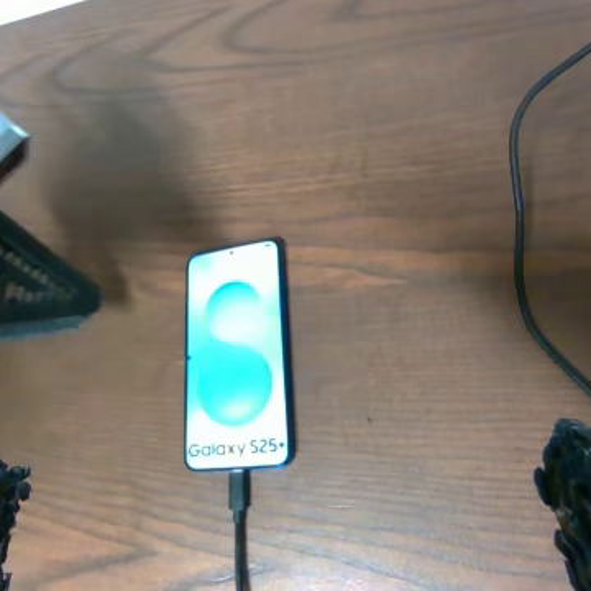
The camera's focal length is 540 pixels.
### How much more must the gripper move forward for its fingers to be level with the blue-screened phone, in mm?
approximately 241 mm

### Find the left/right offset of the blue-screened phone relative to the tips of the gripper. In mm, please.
left: 14 mm

